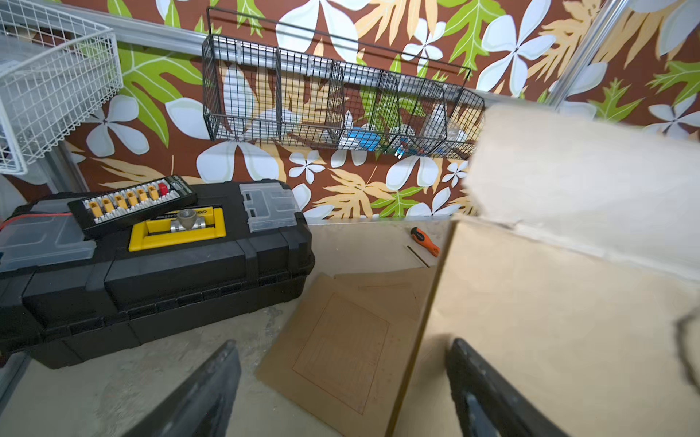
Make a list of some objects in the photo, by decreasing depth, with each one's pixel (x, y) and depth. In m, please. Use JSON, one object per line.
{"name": "orange screwdriver", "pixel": [418, 235], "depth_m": 0.744}
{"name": "black wire basket", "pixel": [252, 91], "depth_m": 0.503}
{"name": "flat cardboard sheet", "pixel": [343, 354], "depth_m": 0.458}
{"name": "black parallel charging board", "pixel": [100, 215], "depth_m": 0.336}
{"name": "black toolbox", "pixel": [118, 298], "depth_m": 0.327}
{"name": "flat cardboard sheet", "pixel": [591, 342], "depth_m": 0.085}

